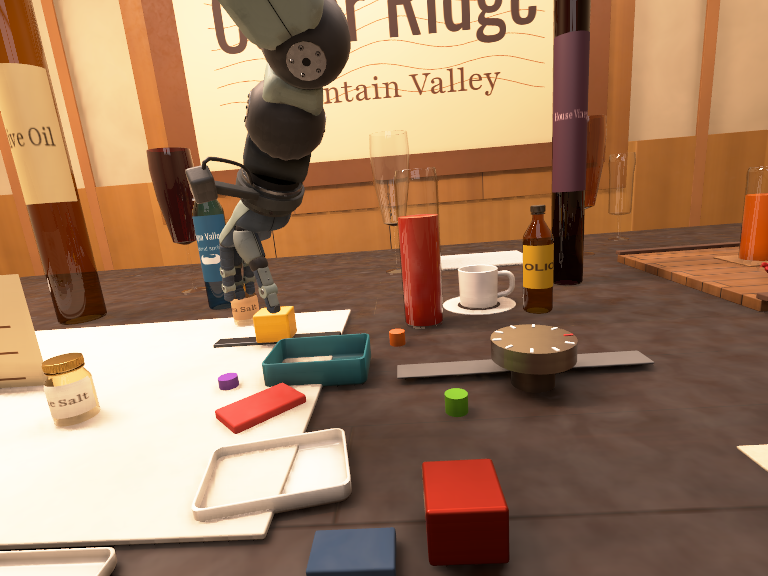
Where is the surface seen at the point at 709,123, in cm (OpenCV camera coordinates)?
(182.9, -92.4, 238.5)

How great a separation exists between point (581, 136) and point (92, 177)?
8.804 feet

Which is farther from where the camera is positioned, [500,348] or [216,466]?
[500,348]

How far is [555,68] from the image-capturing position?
89.2cm

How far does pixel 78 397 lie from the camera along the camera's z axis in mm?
509

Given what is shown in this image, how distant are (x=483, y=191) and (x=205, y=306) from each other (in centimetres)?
180.6

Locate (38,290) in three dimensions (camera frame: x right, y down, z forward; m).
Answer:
(-1.211, 0.009, 1.487)

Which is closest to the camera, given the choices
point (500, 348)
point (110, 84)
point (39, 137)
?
point (500, 348)

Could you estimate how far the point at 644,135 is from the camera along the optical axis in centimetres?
241.1

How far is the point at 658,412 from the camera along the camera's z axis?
450 mm

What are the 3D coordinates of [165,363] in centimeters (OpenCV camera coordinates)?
(-35.1, 12.1, 68.2)

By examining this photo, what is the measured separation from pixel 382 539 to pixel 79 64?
310.5 cm

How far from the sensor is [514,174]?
2.403 m

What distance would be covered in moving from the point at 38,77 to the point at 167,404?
82.6 cm

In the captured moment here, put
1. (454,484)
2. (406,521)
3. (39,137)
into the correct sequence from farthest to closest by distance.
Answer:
(39,137), (406,521), (454,484)

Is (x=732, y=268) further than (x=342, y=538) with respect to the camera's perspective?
Yes

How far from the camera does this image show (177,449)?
17.35 inches

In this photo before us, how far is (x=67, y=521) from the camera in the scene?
351 millimetres

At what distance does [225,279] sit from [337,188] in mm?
2041

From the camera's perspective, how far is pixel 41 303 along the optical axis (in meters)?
1.264

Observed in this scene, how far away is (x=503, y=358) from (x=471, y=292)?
0.365 m

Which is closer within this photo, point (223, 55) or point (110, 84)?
point (223, 55)

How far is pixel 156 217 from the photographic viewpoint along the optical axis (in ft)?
8.332
